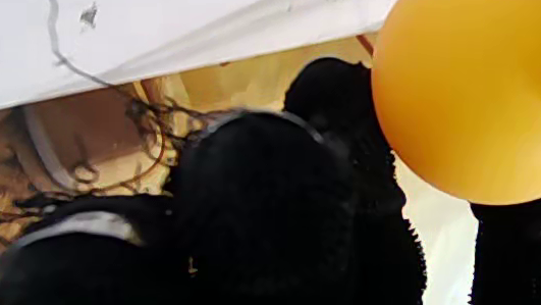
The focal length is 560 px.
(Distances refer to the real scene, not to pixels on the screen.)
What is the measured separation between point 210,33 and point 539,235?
1.256 ft

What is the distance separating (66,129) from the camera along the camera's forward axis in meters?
0.55

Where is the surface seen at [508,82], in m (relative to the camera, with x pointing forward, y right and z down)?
(0.086, 0.039, -0.012)

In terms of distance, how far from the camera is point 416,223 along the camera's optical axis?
616mm

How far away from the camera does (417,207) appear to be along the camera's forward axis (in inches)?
24.53

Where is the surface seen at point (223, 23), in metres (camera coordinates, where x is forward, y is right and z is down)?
(0.456, -0.033, -0.100)

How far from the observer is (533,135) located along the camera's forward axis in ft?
0.29

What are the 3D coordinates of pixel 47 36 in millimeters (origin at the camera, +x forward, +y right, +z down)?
(382, -134, -71)

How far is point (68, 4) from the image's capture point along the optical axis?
35.7cm

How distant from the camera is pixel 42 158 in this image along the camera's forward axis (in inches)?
21.24

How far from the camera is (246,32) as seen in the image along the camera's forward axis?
1.587 ft

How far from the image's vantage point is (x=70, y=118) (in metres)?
0.55

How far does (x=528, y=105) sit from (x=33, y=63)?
38.1 centimetres

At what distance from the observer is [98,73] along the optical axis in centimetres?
46.0
